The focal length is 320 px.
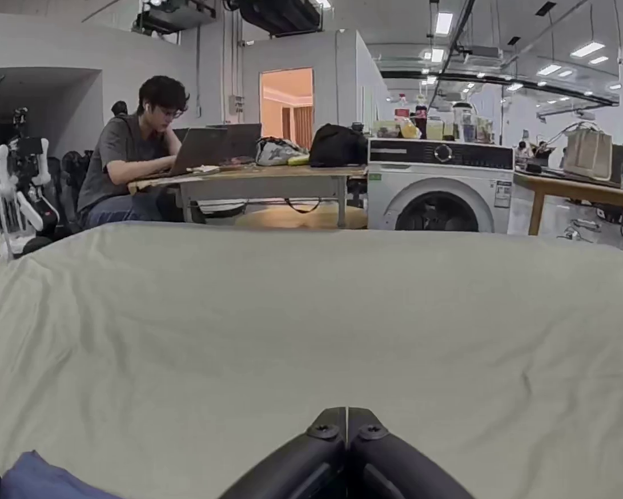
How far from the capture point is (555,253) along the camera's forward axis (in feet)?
2.31

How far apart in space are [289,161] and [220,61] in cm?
539.3

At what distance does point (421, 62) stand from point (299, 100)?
332.5 cm

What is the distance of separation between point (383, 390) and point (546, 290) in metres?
0.41

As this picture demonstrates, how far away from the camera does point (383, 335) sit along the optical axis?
1.351 feet

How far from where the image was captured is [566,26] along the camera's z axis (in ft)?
15.32

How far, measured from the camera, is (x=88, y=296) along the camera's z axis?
0.55 m

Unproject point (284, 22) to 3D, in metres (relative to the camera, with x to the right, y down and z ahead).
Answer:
(-0.578, -4.021, 4.892)

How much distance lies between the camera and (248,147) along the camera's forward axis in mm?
1579

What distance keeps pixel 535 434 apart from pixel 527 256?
0.59 meters

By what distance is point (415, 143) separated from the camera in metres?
1.17

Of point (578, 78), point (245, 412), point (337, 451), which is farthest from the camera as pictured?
point (578, 78)

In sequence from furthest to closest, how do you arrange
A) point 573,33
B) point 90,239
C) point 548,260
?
point 573,33
point 90,239
point 548,260

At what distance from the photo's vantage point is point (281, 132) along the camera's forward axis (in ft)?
21.62

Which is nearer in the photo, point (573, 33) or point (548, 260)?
point (548, 260)

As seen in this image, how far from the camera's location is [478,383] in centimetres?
30.4

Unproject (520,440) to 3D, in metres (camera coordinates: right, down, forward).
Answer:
(0.188, 0.174, 0.220)

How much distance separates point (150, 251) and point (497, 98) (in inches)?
322.93

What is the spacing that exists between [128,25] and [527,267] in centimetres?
666.9

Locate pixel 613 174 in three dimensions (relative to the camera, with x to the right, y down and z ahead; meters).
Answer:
(1.325, -0.367, 0.993)

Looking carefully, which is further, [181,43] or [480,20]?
[480,20]

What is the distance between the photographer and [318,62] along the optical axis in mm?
5584

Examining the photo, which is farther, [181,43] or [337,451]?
[181,43]
